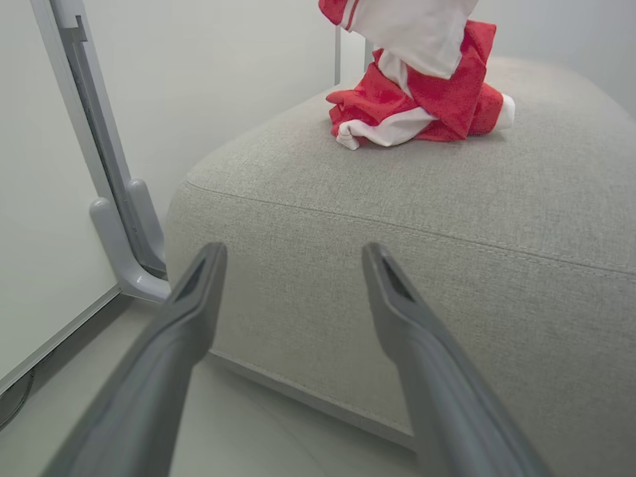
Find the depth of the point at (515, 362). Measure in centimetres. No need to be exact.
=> Roughly 27 centimeters.
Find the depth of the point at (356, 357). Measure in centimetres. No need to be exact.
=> Roughly 35 centimeters.
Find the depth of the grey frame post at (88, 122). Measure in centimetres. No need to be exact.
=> Roughly 54 centimeters.
